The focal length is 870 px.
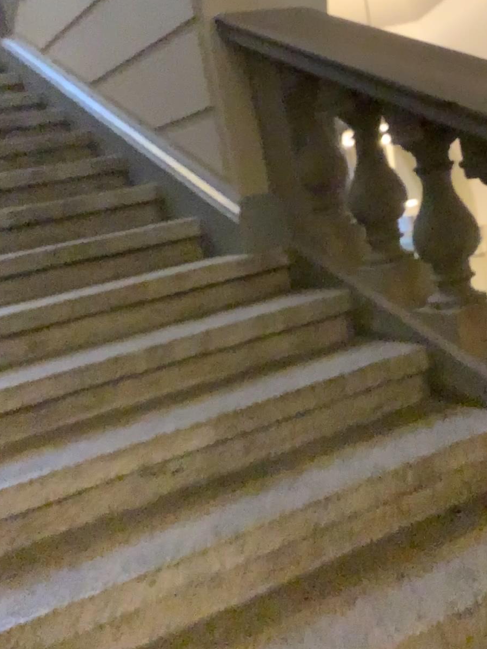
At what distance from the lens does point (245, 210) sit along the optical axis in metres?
2.95

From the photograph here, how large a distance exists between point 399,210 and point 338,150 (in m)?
0.29

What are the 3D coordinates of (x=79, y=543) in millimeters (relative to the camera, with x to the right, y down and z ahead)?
(-345, 460, 1878)

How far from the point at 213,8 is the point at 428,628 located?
2.07 meters

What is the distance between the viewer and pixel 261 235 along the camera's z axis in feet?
9.62

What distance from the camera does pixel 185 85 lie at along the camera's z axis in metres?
3.12

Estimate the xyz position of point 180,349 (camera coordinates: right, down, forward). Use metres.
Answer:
(-0.17, 0.07, 2.44)

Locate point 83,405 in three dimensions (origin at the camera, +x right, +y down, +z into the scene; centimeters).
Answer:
(-41, 21, 227)

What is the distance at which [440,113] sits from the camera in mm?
2036

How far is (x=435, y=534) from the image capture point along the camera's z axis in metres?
1.92

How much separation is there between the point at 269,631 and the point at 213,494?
431 millimetres

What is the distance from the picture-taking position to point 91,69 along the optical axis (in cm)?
380

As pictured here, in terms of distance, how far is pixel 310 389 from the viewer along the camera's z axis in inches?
88.0

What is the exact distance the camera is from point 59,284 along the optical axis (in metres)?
2.84

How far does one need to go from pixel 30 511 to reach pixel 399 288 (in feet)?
3.92

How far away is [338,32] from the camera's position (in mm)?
2567

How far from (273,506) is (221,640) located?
29 centimetres

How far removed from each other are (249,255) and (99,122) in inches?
48.1
